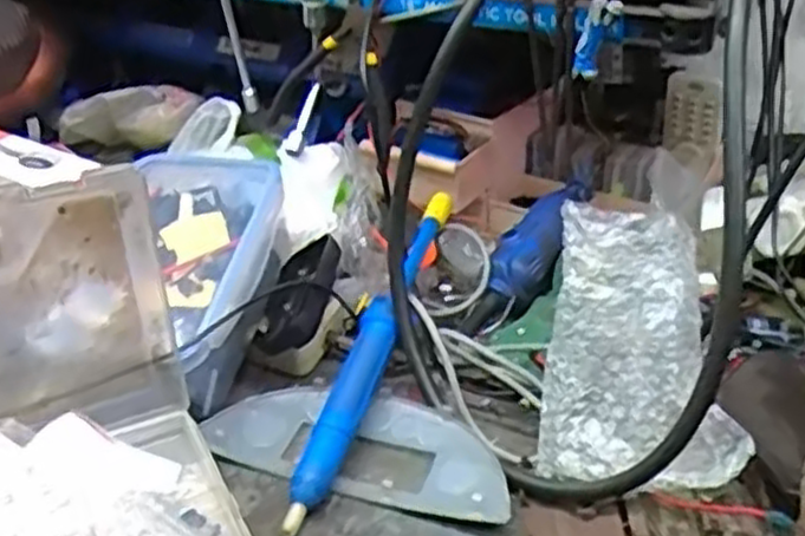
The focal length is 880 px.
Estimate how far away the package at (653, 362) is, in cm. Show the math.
Edge pixels: (643, 213), (643, 489)
Actual size: about 17.5 cm
Size in the image = 489 - 213 = 276 px
Depth = focal length * actual size / size in the image = 880 * 17.5 / 276 = 55.8 cm
